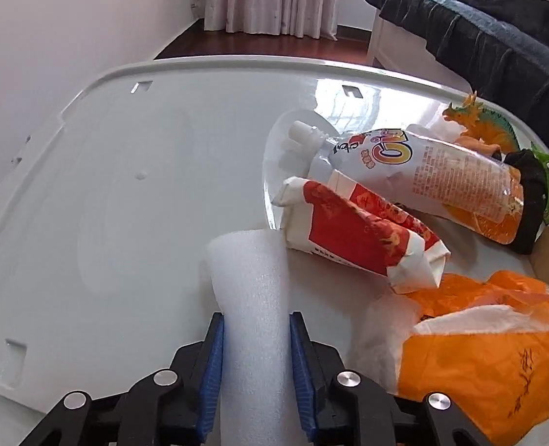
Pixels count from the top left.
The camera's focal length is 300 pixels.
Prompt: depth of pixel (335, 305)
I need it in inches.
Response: The depth of pixel (335, 305) is 5.6 inches.

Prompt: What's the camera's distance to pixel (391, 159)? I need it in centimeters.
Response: Measured from the camera, pixel (391, 159) is 17.7 centimeters away.

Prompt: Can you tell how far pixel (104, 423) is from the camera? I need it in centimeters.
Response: The range from the camera to pixel (104, 423) is 5.5 centimeters.

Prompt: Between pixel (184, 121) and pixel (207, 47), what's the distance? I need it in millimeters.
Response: distance from pixel (184, 121) to pixel (207, 47) is roughly 1553 millimeters

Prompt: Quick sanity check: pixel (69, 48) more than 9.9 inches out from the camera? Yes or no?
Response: Yes

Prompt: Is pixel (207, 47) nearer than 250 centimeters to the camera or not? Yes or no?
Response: Yes

